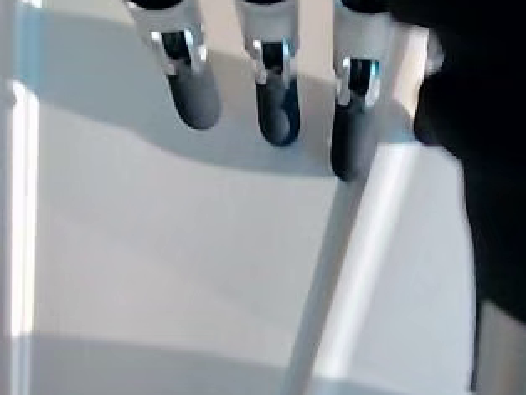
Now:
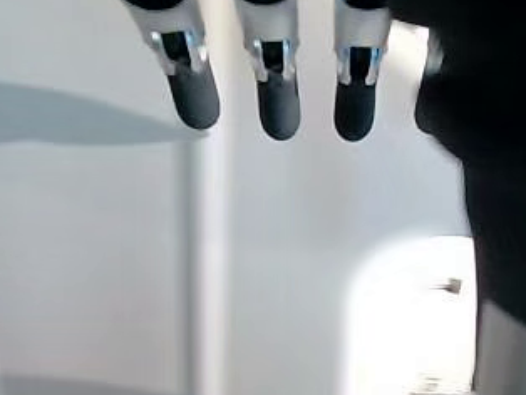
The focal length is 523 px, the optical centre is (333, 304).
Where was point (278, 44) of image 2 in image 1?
on the gripper
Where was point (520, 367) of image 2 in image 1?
on the gripper
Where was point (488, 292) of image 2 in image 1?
on the gripper
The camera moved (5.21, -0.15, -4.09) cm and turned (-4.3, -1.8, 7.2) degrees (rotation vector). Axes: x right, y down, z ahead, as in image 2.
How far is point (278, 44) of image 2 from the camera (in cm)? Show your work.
Same point in image 1: it moves with the camera, so can't triangulate
Estimated depth ≈ 13.1 cm
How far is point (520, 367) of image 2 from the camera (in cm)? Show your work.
Same point in image 1: it moves with the camera, so can't triangulate
Estimated depth ≈ 6.4 cm
